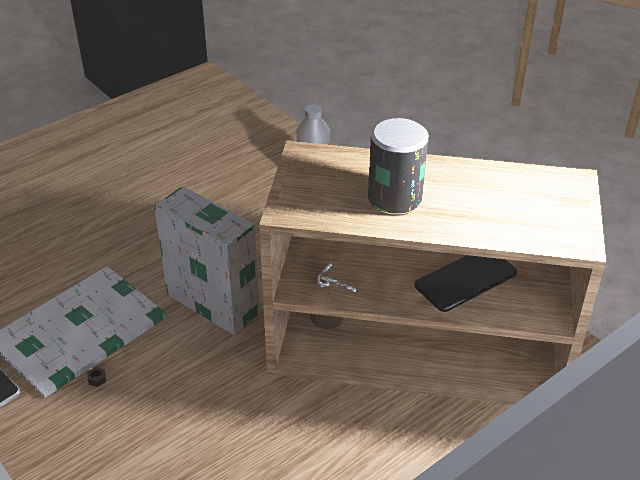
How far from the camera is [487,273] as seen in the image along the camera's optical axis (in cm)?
135.9

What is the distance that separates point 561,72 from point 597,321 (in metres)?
1.205

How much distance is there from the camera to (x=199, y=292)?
58.50 inches

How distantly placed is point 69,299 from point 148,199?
290 mm

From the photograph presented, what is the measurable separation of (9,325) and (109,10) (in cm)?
165.9

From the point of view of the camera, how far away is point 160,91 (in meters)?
2.027

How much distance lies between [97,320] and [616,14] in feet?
9.012

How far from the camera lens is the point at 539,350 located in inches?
57.07

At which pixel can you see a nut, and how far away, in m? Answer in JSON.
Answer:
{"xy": [96, 380], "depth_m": 1.402}

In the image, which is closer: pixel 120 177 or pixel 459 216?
pixel 459 216

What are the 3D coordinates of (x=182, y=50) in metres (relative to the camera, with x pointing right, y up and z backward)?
(-0.468, 0.645, -3.170)

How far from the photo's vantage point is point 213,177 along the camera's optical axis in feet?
5.902

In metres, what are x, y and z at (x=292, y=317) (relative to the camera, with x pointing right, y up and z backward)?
(-0.044, -0.125, -1.501)

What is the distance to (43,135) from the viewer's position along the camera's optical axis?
1.902m

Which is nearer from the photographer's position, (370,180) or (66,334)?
(370,180)

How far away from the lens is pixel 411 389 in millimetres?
1402

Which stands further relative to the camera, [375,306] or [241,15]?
[241,15]

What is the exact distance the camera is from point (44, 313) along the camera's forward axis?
59.44 inches

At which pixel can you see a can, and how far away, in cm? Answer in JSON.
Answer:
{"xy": [397, 165], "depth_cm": 118.9}
